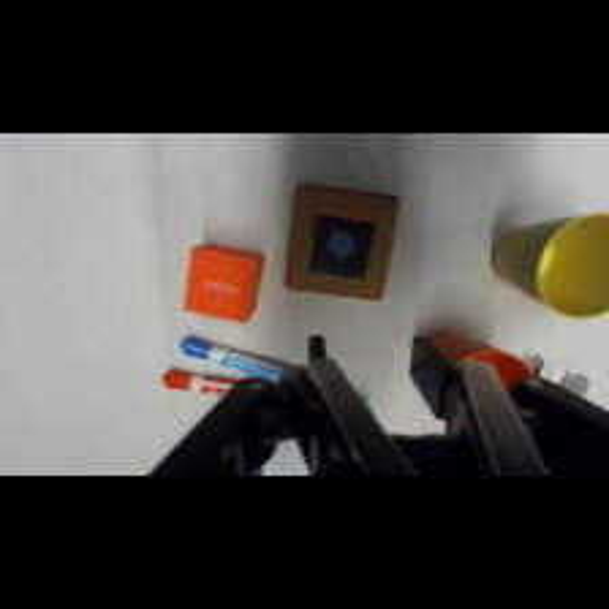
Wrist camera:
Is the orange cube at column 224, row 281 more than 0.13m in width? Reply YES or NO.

NO.

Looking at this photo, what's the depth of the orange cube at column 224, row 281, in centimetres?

Around 28.1cm.

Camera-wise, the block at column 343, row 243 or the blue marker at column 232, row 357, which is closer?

The block.

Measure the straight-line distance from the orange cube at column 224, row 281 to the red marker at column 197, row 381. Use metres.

Around 0.127m.

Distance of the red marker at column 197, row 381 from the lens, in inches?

Around 13.5in.

